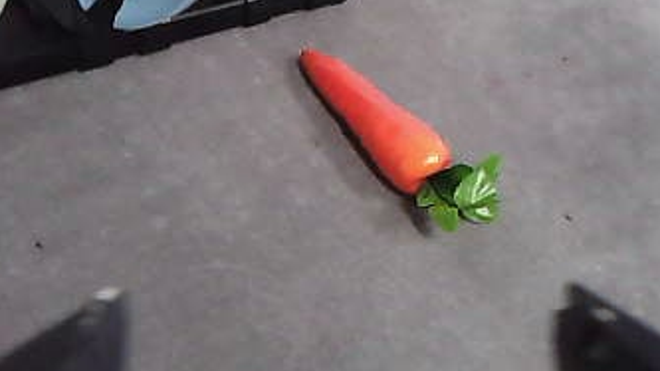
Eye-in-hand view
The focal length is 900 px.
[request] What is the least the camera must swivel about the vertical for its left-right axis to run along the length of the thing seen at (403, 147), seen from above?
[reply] 48°
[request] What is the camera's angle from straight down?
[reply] 45°
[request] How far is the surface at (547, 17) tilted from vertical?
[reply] 90°
